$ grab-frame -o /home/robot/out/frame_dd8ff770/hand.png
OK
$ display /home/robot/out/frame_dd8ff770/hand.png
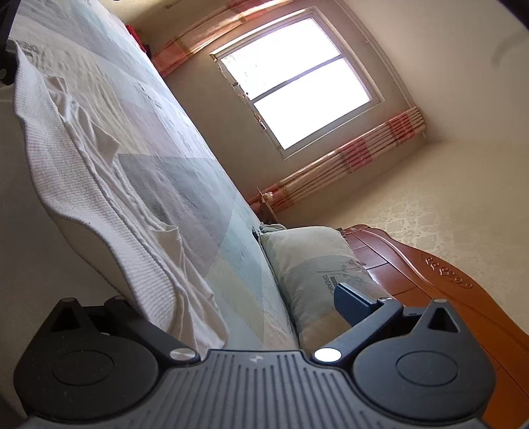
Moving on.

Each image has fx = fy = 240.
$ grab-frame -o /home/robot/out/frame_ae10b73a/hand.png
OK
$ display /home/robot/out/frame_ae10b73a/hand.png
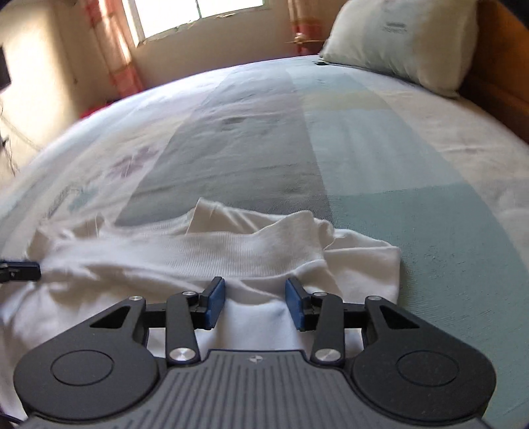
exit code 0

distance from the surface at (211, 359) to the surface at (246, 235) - 14 cm.
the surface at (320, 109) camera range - 39 cm.
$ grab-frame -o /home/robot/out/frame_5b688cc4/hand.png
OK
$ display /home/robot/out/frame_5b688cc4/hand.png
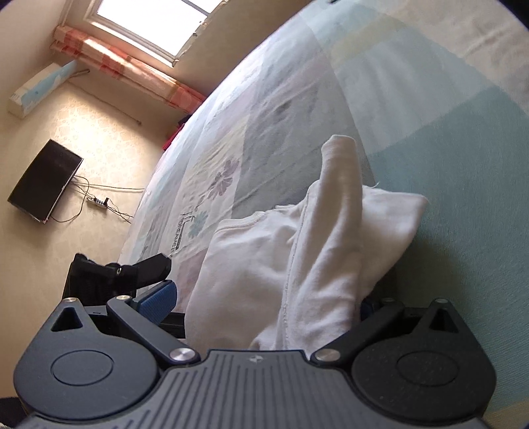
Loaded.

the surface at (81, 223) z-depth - 169 cm.
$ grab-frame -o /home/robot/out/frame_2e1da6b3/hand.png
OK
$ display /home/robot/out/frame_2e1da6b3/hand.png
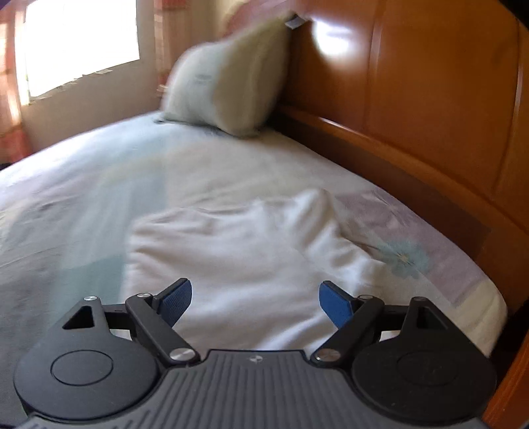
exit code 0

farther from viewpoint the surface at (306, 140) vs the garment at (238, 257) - The surface at (306, 140).
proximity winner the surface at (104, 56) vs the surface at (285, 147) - The surface at (285, 147).
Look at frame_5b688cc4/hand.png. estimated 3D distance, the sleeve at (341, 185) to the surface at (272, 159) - 27 cm.
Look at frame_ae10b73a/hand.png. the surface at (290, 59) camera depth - 103 cm.
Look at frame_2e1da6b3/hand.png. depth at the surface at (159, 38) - 163 cm.
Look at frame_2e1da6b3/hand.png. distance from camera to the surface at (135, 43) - 166 cm.
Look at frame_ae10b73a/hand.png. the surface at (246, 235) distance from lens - 20 cm.
